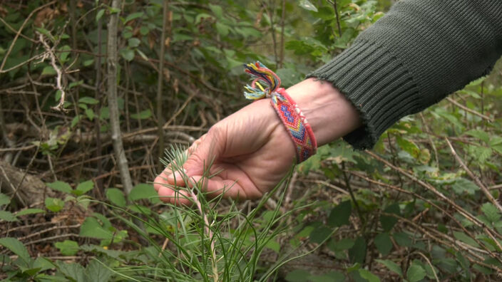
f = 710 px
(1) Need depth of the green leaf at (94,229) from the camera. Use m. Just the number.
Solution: 0.764
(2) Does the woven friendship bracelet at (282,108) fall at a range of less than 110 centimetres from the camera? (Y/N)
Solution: Y
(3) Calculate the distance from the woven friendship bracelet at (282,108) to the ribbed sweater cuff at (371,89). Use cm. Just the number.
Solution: 9.3
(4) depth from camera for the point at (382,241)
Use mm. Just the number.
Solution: 835
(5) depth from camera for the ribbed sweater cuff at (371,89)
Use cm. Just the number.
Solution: 71.3
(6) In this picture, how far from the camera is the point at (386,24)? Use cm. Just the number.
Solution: 72.3
